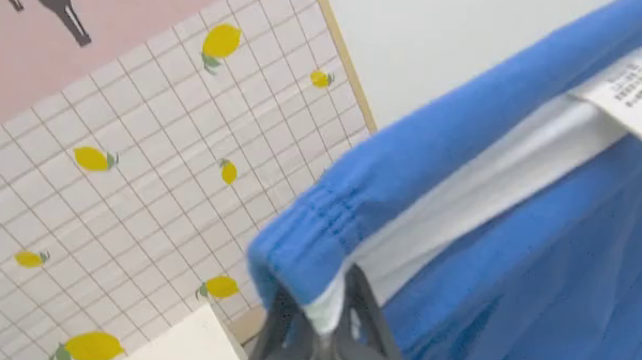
Query: How far is point column 585, row 59 from where the picture was taken?
Result: 14.3 centimeters
Query: Which is nearest the camera out of point column 169, row 214 and point column 559, row 112?
Result: point column 559, row 112
Query: Would you say point column 237, row 209 lies more than 170 centimeters from where the camera is?
Result: nope
Query: Point column 108, row 318 is how far from the camera?
Result: 93.0 centimeters
Query: Quick one: depth of point column 174, row 308?
Result: 98.7 centimeters
